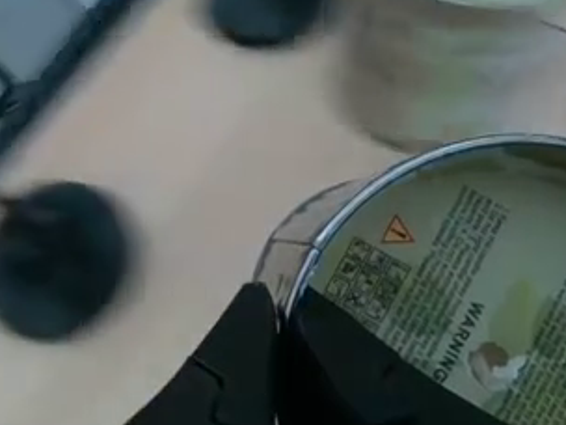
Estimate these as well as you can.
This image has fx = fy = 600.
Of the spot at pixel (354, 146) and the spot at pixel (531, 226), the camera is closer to the spot at pixel (531, 226).
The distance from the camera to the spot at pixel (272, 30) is 28.2 centimeters.
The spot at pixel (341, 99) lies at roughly 27.6 centimeters from the camera.
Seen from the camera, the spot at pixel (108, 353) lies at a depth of 22.9 centimeters.
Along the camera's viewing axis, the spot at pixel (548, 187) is 13.1 centimeters out.
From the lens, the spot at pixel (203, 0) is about 29.5 centimeters away.
